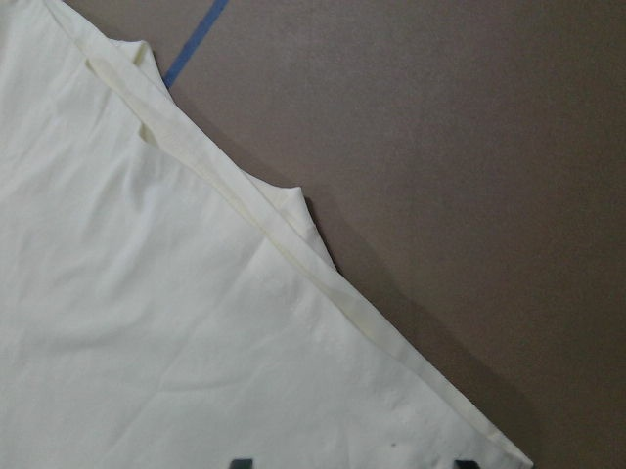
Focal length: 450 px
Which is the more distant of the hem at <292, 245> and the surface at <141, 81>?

The surface at <141, 81> is further away.

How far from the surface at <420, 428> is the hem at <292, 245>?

Around 106 mm, point to point.

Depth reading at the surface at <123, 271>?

Roughly 284 mm.

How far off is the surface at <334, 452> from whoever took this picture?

I'd say 215 mm.

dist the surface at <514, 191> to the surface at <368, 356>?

Around 101 mm.

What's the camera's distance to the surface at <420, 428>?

It's roughly 202 mm from the lens.

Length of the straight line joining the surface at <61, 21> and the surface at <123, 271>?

Approximately 220 mm.

